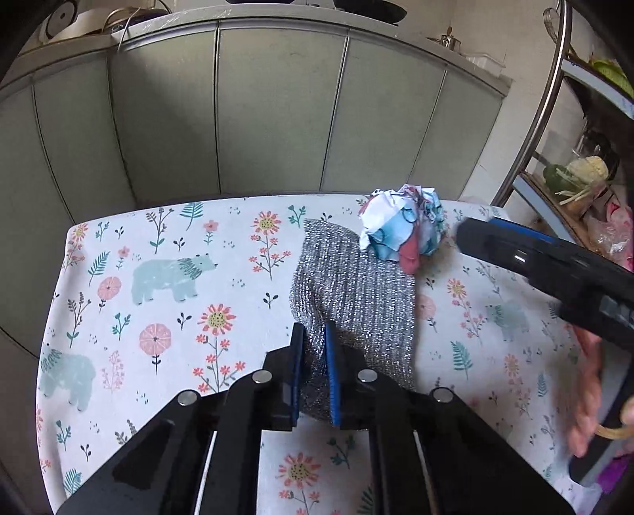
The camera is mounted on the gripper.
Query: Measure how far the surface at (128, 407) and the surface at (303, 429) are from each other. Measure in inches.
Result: 3.9 inches.
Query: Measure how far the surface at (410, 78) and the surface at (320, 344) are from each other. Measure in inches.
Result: 36.9 inches.
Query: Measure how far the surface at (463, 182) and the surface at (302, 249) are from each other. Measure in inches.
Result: 49.1 inches.
